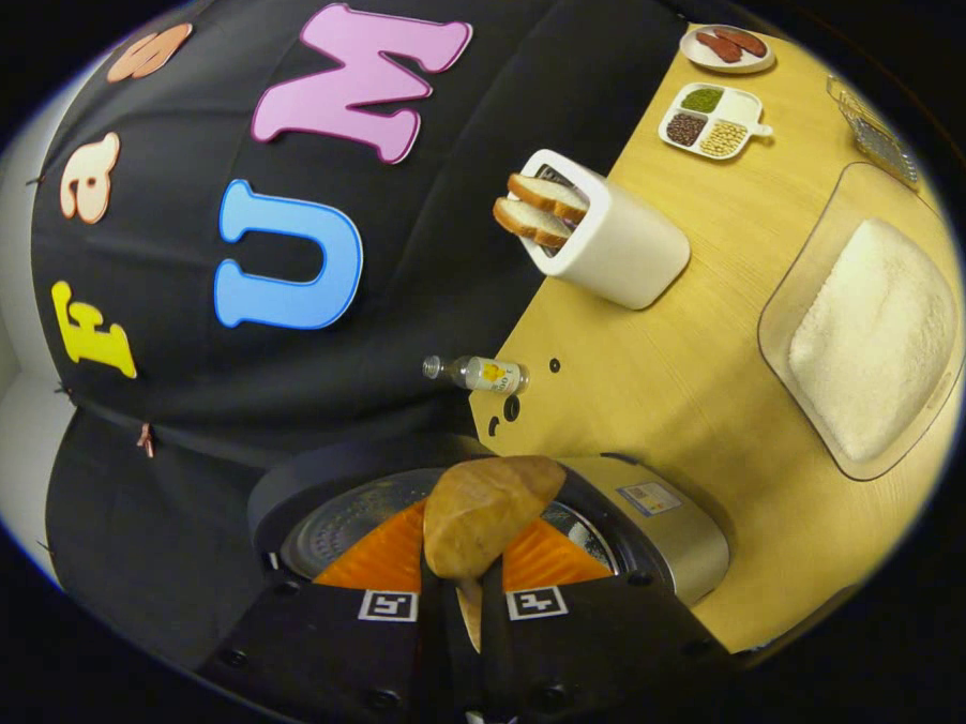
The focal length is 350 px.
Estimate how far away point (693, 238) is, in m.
0.324
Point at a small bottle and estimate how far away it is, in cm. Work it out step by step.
Position in the image: (470, 372)
Endpoints: (423, 365), (528, 380)
Span in the image = √((528 - 423)² + (380 - 365)²) = 106 px
True span ≈ 19.0 cm
Distance = focal length × true span / span in the image = 350 × 19.0 / 106 = 62.7 cm
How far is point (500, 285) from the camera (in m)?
0.723
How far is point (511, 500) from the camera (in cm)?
10.0
